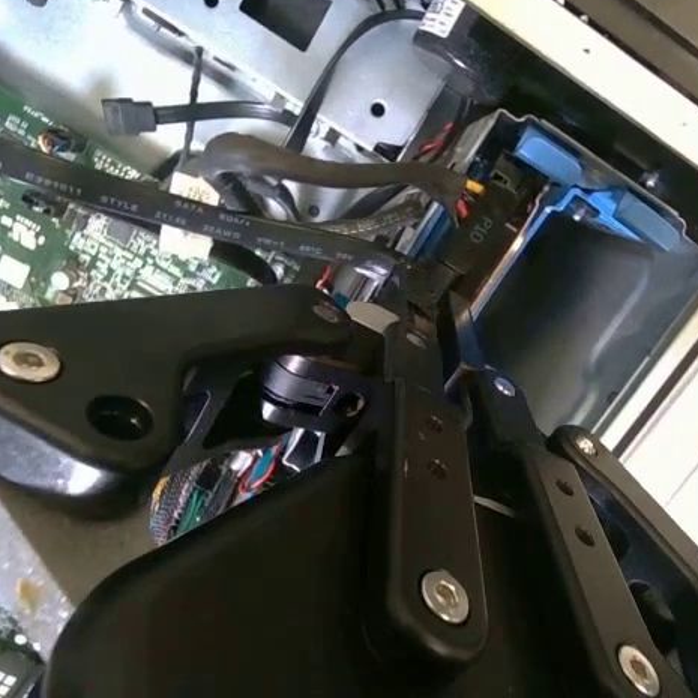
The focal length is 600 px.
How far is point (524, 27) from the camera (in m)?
0.125
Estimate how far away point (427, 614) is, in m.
0.061
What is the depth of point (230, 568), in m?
0.063
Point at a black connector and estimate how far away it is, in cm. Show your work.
Pixel: (128, 116)
Opposite edges: (104, 117), (155, 117)
Size in the image = 155 - 104 = 51 px
Actual size: about 1.9 cm
Distance = focal length * actual size / size in the image = 600 * 1.9 / 51 = 22.4 cm
